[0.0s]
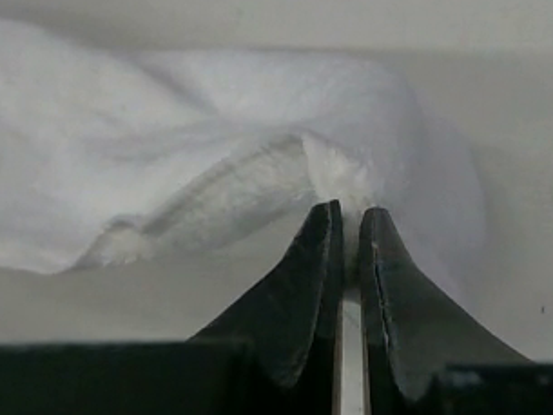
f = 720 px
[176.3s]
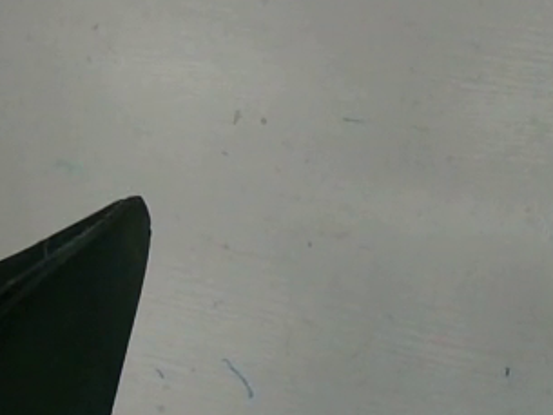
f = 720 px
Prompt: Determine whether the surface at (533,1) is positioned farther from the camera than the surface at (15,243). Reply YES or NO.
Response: NO

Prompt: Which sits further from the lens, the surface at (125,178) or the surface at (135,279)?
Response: surface at (125,178)

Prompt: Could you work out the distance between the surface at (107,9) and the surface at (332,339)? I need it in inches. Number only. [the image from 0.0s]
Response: 25.5

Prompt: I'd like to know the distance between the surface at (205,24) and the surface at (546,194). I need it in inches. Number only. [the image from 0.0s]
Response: 12.8

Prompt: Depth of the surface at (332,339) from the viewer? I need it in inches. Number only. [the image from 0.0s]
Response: 3.1

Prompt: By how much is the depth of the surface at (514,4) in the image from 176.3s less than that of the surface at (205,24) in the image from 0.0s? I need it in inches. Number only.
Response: 11.5

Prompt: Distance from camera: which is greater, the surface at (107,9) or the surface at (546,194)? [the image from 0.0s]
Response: surface at (107,9)

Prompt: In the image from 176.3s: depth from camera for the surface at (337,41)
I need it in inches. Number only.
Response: 14.2

